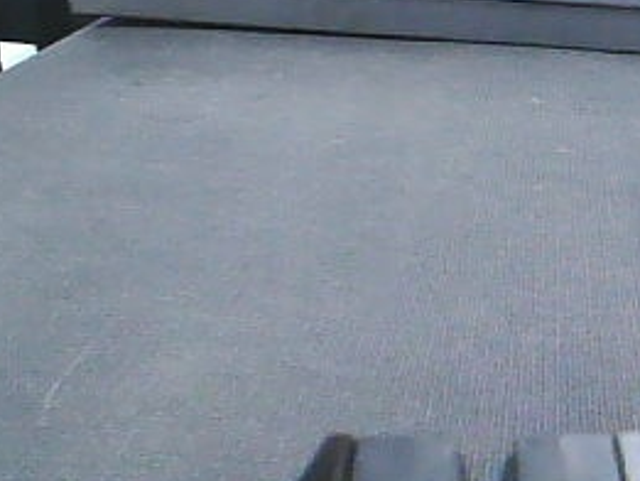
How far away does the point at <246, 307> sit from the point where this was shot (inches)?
around 20.9 in
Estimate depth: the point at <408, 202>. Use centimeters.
around 65.6 cm
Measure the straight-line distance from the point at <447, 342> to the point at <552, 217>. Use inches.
around 6.3 in
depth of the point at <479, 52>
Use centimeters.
around 96.0 cm
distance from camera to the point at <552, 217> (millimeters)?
around 635 mm
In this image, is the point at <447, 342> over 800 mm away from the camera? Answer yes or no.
no
